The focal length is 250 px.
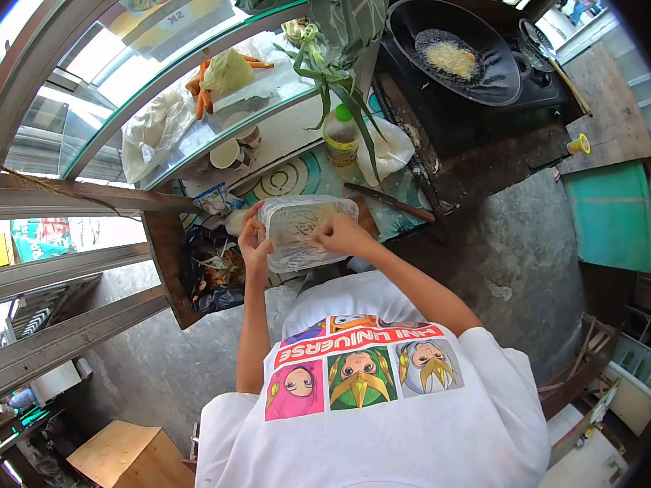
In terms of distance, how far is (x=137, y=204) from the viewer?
0.35m

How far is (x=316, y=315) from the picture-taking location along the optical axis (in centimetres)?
43.9

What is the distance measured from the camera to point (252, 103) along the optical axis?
581 mm

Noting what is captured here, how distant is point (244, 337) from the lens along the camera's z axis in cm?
40.3

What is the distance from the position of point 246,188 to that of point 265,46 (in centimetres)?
36.1

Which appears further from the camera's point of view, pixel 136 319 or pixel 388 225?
pixel 388 225

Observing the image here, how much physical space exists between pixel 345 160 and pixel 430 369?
48.0 cm

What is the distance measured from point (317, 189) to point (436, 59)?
47.0cm

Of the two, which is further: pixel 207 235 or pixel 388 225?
pixel 388 225

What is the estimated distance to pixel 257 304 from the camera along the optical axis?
0.43 meters

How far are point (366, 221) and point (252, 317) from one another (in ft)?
1.14

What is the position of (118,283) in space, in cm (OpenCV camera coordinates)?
(-160.1, 29.8, 142.8)

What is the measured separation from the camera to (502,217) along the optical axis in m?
1.33

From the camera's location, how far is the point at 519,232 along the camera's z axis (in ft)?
4.36

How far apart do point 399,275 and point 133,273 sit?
1872 millimetres

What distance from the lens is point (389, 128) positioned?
0.51 m

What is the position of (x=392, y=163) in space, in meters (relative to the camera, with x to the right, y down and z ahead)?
(0.146, -0.174, 0.512)

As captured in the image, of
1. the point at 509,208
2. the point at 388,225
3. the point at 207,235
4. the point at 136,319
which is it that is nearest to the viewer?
the point at 136,319

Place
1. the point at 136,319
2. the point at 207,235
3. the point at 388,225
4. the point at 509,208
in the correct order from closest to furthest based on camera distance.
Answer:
the point at 136,319
the point at 207,235
the point at 388,225
the point at 509,208

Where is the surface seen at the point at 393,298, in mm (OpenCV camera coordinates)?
(126, 99, 442)

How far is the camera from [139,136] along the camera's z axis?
0.35 metres

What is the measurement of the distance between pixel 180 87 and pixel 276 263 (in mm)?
444

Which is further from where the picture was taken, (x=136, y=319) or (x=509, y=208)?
(x=509, y=208)
